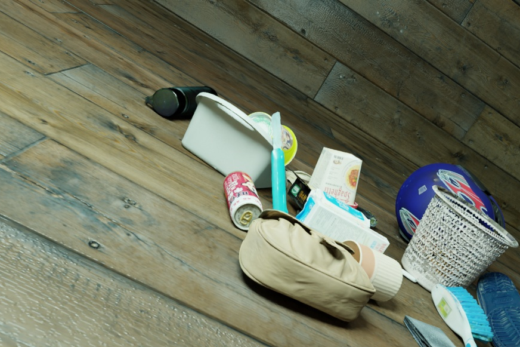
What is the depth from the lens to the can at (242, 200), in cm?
93.0
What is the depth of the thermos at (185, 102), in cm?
127.3
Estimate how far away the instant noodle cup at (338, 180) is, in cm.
125.3
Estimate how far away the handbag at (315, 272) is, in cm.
79.4
